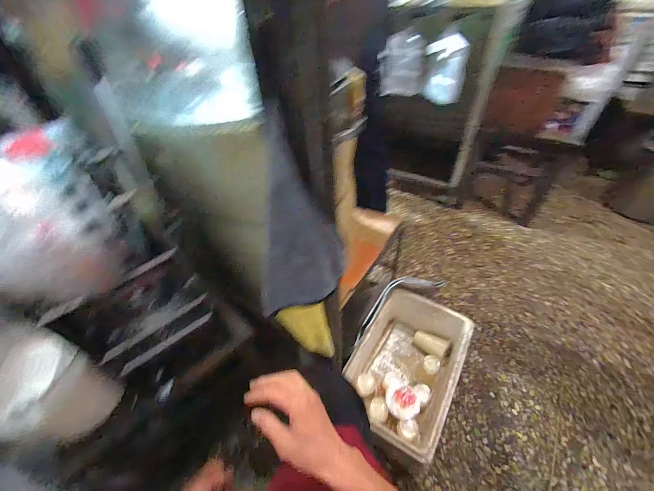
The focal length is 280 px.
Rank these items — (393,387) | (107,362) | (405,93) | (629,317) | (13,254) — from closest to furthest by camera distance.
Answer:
1. (13,254)
2. (107,362)
3. (393,387)
4. (629,317)
5. (405,93)

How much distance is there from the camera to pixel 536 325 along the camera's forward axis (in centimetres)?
108.3

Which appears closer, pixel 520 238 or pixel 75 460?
pixel 75 460

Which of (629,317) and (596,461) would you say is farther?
(629,317)

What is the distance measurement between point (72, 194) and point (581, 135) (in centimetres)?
187.6

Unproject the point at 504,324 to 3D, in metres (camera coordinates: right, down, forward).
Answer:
(0.699, 0.309, 1.098)

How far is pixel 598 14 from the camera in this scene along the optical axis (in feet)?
3.806

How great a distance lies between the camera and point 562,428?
868 mm

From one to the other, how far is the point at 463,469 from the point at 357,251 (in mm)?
717

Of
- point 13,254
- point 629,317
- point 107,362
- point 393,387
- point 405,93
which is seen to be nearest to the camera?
point 13,254

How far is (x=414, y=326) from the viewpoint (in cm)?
101.0

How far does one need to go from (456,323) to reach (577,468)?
0.504m

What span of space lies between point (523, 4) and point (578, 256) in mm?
1129

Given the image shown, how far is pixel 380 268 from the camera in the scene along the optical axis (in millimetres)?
1258

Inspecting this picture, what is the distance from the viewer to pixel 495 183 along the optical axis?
5.226 ft

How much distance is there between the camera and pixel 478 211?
1.472 meters

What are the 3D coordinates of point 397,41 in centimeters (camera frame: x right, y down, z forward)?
(32.8, -94.9, 129.7)

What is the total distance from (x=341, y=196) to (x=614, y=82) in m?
1.399

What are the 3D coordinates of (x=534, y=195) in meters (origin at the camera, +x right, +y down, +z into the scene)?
(1.072, -0.257, 1.439)

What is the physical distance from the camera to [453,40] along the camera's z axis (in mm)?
1142

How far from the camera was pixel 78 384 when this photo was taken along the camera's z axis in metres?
0.504

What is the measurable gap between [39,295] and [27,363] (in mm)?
363

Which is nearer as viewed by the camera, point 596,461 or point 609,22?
point 596,461
